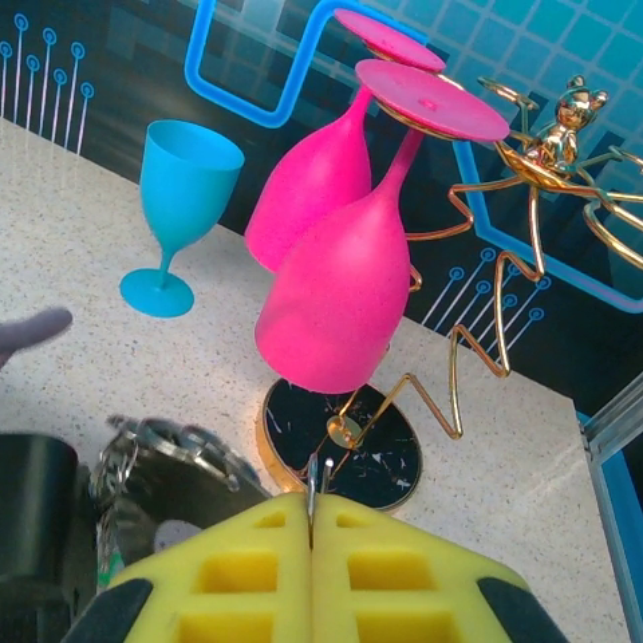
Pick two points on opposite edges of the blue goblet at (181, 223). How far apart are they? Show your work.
True span ≈ 18.2 cm
Edges: (165, 317), (198, 127)
Span in the image = √((198 - 165)² + (317 - 127)²) = 193 px
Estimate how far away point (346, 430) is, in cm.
46.4
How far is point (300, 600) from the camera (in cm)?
5.9
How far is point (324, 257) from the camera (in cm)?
27.8
